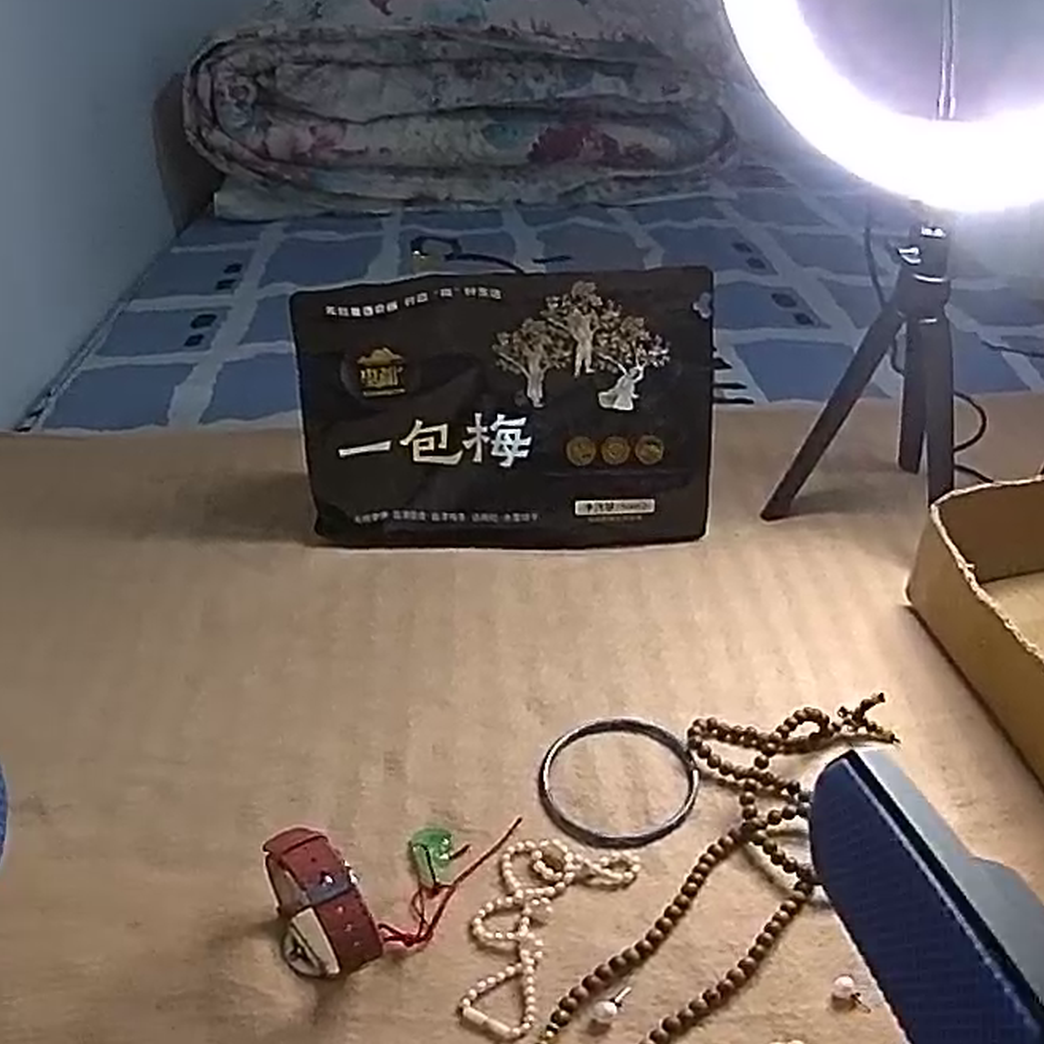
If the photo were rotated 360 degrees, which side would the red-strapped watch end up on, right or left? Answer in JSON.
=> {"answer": "left"}
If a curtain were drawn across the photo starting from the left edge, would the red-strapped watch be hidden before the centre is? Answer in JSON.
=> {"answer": "yes"}
